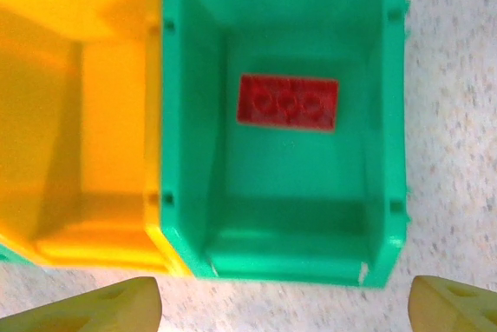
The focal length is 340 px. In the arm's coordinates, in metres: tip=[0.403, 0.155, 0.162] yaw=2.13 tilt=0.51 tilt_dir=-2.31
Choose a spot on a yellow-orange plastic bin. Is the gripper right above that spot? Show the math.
Yellow-orange plastic bin: pixel (80, 34)
Going straight down, the gripper lands at: (314, 224)
Gap right in the image ≈ -0.169 m
Gap up in the image ≈ 0.140 m
Image right, in the arm's axes = (cos(yaw), sin(yaw)) = (cos(2.13), sin(2.13)) = (-0.531, 0.848)
Image up, in the arm's axes = (-sin(yaw), cos(yaw)) = (-0.848, -0.531)
Move = gap right × image right + gap up × image up = -0.169 × (-0.531, 0.848) + 0.140 × (-0.848, -0.531) = (-0.029, -0.218) m
New position = tip + move = (0.403, 0.155) + (-0.029, -0.218) = (0.374, -0.063) m
Distance to move = √((-0.029)² + (-0.218)²) = 0.220 m
Lined up (within 0.02 m)? 0.220 ≥ 0.02, so no
